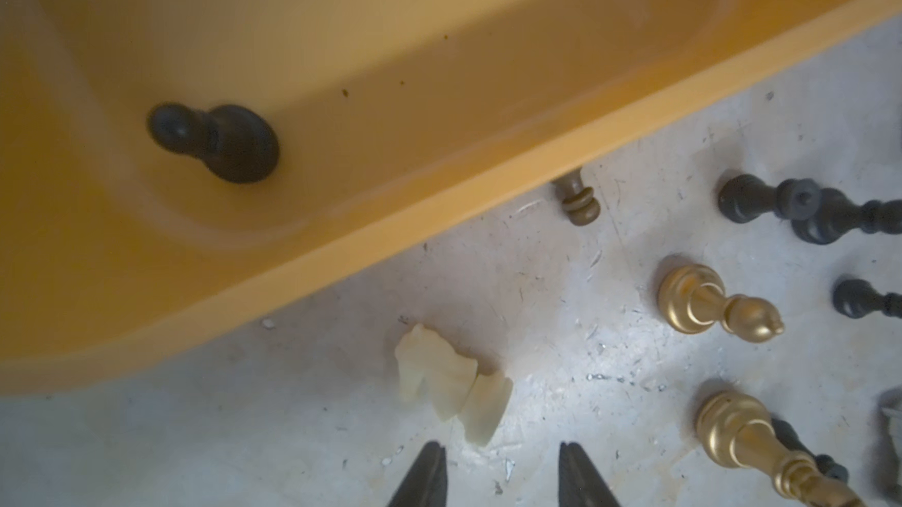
Input: Moving forward 0.07 meters along where it's aimed, does the hand stay short of the black pawn seen at x=859, y=300? True or false?
Output: false
Input: vertical offset, wrist-cam image, gripper line to the black pawn seen at x=859, y=300
(in metres)
Output: up by 0.010 meters
